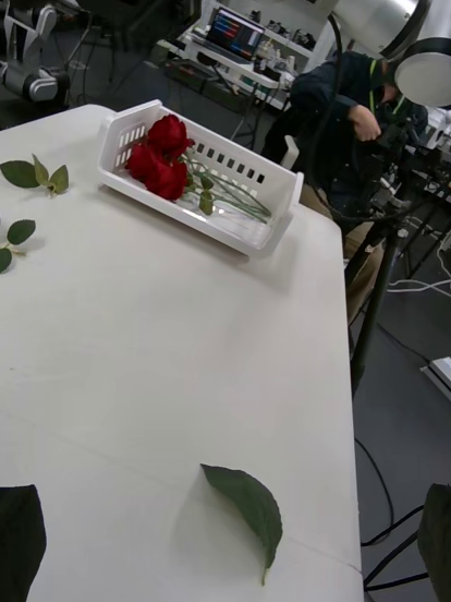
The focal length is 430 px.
Can you tell me which is farther away, pixel (72, 250) or the red flowers at (158, 153)? Use a full sentence.
Looking at pixel (72, 250) and the red flowers at (158, 153), the one further back is the red flowers at (158, 153).

whats closer to the camera pixel (174, 60) or pixel (436, 52)
Use a full sentence.
Looking at pixel (174, 60) and pixel (436, 52), what sits nearer the lens is pixel (436, 52).

Pixel (99, 575) — depth? Use a full sentence.
In camera coordinates, pixel (99, 575) has a depth of 33.1 cm.

Out of pixel (243, 232) and pixel (185, 303), which is closer in? Use a full sentence.
Between pixel (243, 232) and pixel (185, 303), the one that comes first in depth is pixel (185, 303).

If I'm looking through this camera, how far away is pixel (428, 70)? Use a full sentence.
From the lens, pixel (428, 70) is about 45.7 cm away.

Work out how far the red flowers at (158, 153) is from pixel (243, 232). Use a full sentence.
Measured point to point, the red flowers at (158, 153) and pixel (243, 232) are 23.1 cm apart.

